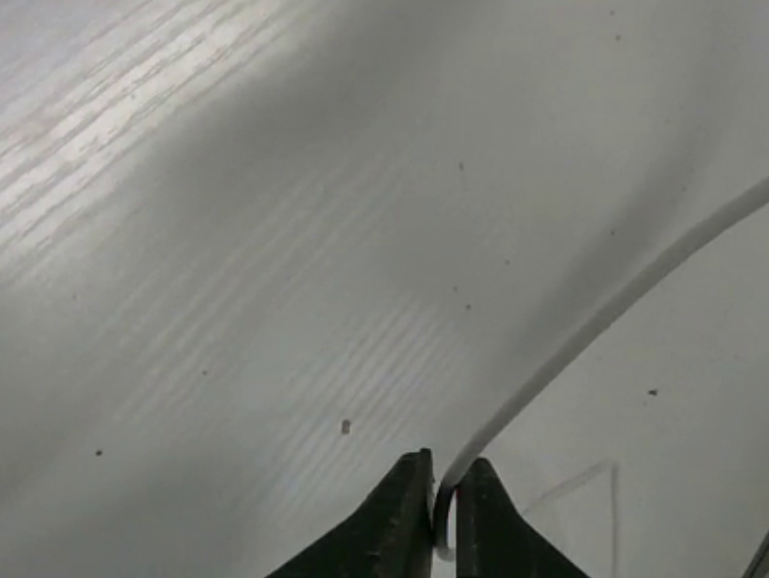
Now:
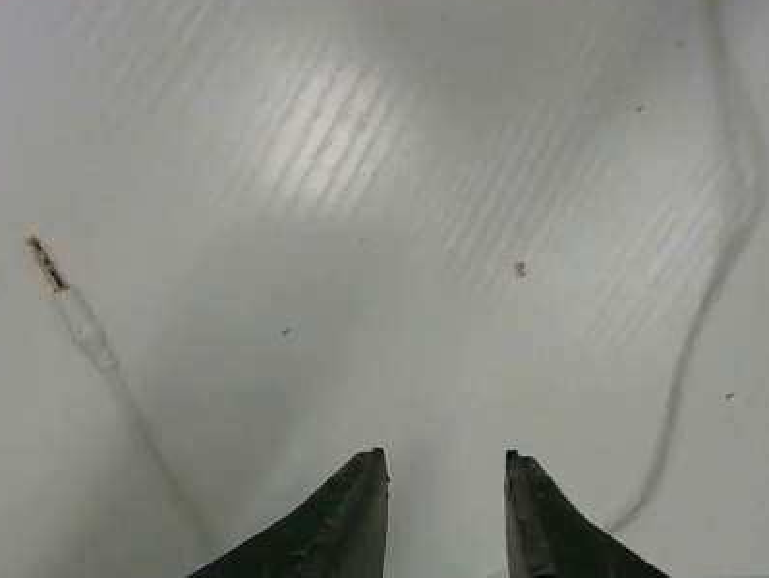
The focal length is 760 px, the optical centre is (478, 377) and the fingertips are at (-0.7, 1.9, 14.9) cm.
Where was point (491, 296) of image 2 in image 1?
[318, 449]
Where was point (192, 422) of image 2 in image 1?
out of view
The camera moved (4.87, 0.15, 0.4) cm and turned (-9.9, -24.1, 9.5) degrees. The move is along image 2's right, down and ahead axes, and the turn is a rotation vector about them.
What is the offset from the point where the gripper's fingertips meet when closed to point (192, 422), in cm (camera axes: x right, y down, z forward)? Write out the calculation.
Match in image 1: out of view, so can't triangulate
Depth ≈ 21.0 cm
Right of the camera = (x - centre x) × depth / focal length = (192 - 478) × 21.0 / 760 = -7.9 cm
Down from the camera = (y - centre y) × depth / focal length = (422 - 377) × 21.0 / 760 = 1.2 cm
From the fingertips = (right, down, depth) - fingertips = (-7.9, 1.2, 21.0) - (-0.7, 1.9, 14.9) = (-7.2, -0.7, 6.1) cm
Between the fingers? no
